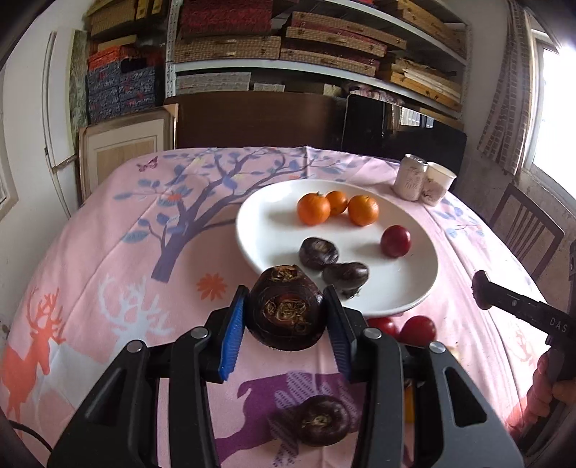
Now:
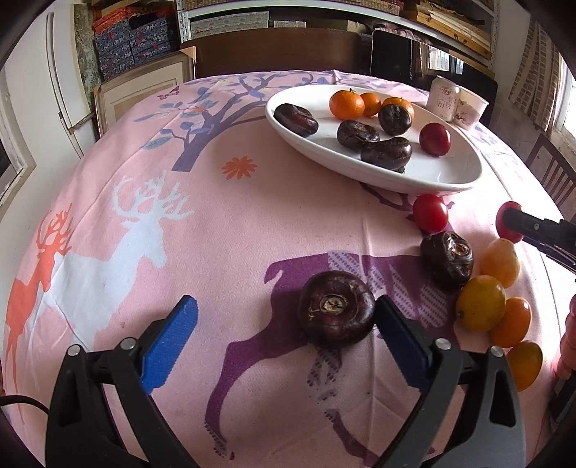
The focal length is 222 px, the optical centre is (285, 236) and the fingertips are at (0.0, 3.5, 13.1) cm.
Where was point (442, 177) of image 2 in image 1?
[398, 291]
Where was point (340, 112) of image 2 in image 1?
[306, 218]
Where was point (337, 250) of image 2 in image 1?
[295, 370]
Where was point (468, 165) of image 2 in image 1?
[426, 263]
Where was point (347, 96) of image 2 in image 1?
[314, 202]
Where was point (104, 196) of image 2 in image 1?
[91, 292]
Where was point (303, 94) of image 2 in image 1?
[273, 194]
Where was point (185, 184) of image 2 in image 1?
[164, 297]
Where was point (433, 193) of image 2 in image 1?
[387, 317]
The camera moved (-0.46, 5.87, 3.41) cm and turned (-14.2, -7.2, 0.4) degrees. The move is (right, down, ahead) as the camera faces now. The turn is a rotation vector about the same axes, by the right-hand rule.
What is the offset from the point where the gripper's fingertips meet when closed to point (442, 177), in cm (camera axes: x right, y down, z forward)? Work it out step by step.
Match in image 1: (398, 291)
Lens distortion: too large to triangulate
Estimated depth: about 18.3 cm
Right of the camera: about 16.4 cm
Down from the camera: about -6.2 cm
Offset = (right, down, depth) - fingertips = (16.4, -6.2, 18.3) - (0.0, 3.5, 13.1) = (16.4, -9.7, 5.2) cm
Between the fingers? no
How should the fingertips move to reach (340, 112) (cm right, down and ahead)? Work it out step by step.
Match in image 1: (306, 218)
Lens distortion: too large to triangulate
Estimated depth: about 23.5 cm
Right of the camera: about 6.7 cm
Down from the camera: about -15.2 cm
Offset = (right, down, depth) - fingertips = (6.7, -15.2, 23.5) - (0.0, 3.5, 13.1) = (6.7, -18.7, 10.4) cm
Between the fingers? no
